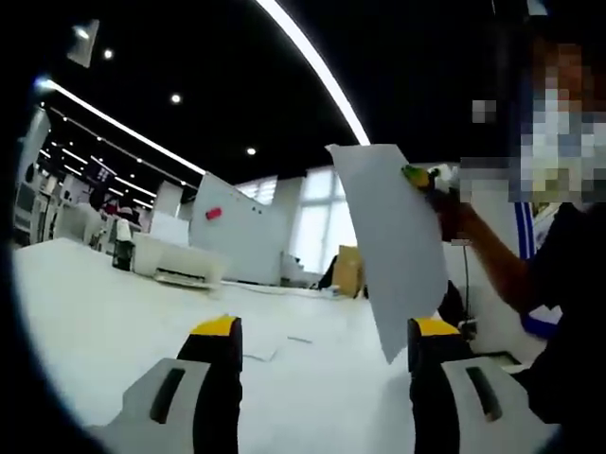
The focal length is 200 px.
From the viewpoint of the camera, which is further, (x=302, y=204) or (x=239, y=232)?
(x=302, y=204)

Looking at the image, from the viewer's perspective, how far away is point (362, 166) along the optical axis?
0.788 feet

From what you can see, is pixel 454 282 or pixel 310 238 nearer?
pixel 454 282

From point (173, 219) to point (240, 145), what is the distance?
9.726ft

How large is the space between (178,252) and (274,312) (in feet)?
1.399

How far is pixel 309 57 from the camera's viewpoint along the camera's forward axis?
1237 millimetres

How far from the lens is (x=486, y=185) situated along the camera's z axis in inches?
77.26

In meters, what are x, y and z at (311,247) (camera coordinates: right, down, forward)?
(-0.143, 0.305, 3.030)

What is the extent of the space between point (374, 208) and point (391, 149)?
113mm

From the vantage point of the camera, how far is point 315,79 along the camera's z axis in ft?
6.343

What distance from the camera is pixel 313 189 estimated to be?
3.345m

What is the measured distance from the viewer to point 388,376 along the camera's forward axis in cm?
20.9

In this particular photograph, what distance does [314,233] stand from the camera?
307.3 centimetres

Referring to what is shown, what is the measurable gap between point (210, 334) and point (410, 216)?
27.6 cm

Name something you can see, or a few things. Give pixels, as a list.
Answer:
- white table [114,323]

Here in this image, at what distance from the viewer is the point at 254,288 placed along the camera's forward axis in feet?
3.695

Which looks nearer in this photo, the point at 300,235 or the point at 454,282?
the point at 454,282

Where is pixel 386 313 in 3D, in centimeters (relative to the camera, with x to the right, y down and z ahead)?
(8.3, 10.8, 22.4)
